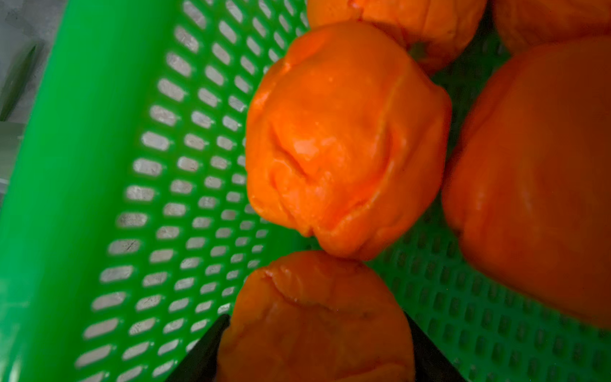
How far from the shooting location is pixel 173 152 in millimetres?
80

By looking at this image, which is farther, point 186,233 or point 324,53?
point 186,233

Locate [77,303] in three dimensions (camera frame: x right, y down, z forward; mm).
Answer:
(-64, 29, 70)

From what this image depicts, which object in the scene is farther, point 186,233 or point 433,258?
point 433,258

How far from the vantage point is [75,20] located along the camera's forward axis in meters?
0.061

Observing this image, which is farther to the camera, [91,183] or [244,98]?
[244,98]

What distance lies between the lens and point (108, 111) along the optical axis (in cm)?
6.5

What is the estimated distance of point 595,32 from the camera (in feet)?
0.215

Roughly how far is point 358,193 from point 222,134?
0.056 meters

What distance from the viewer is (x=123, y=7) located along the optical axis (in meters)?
0.063

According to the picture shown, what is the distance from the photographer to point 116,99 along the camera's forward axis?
0.065 m

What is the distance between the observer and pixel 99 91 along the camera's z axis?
0.207 feet

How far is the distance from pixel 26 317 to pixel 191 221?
0.045 metres

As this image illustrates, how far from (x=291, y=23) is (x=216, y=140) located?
0.059 m

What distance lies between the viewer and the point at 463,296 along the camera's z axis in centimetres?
11.6

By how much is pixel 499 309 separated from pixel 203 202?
5.39 inches

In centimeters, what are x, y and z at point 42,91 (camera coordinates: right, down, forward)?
(-6.6, -2.3, 6.2)

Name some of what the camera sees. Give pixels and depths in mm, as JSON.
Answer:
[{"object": "green basket", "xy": [64, 205], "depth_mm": 63}]
